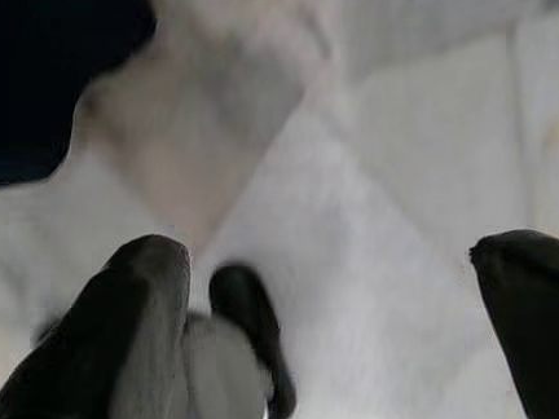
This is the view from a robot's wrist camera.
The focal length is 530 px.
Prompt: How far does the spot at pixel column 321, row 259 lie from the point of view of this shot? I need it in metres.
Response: 0.632 m.

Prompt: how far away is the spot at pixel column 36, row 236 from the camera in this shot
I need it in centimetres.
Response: 66.5 cm.

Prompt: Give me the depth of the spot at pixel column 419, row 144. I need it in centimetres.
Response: 60.8 cm.

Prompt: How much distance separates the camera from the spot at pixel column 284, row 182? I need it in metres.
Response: 0.627 m.

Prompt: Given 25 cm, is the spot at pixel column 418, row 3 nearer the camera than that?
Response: No.

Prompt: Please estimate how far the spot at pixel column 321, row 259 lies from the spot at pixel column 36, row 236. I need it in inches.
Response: 14.4 in.

